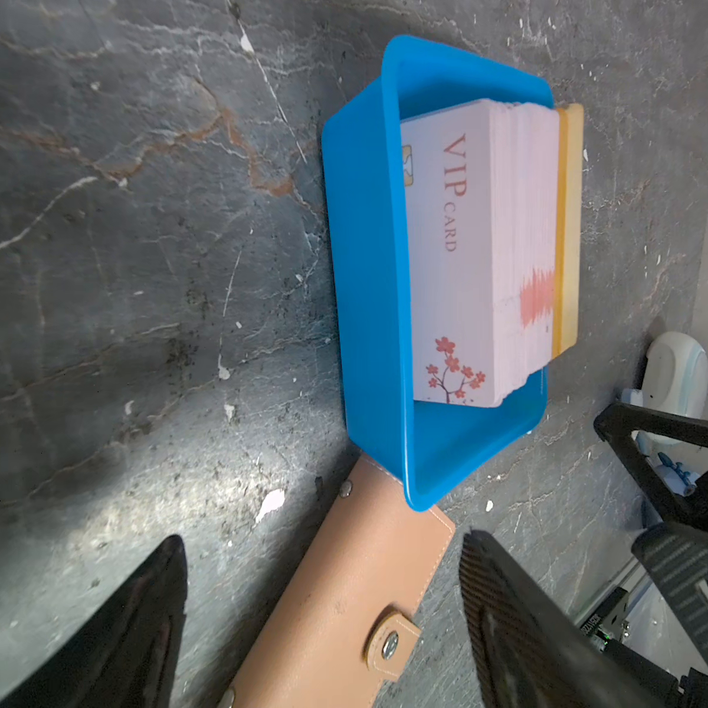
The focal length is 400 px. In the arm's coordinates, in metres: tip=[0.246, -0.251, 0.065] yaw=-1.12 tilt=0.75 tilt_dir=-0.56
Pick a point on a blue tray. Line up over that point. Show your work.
Blue tray: pixel (366, 294)
Going straight down, the gripper lands at: (237, 487)
Offset right in the picture ≈ 0.031 m
Offset up in the picture ≈ 0.060 m
Picture right, in the arm's axes = (cos(yaw), sin(yaw)) = (cos(-1.12), sin(-1.12)) = (0.436, -0.900)
Picture up, in the arm's axes = (-sin(yaw), cos(yaw)) = (0.900, 0.436)
Move = offset right × picture right + offset up × picture up = 0.031 × (0.436, -0.900) + 0.060 × (0.900, 0.436) = (0.068, -0.002) m
Target = tip + move = (0.246, -0.251) + (0.068, -0.002) = (0.314, -0.253) m
Distance to move = √(0.068² + (-0.002)²) = 0.068 m
Already lined up (within 0.02 m)? 0.068 ≥ 0.02, so no
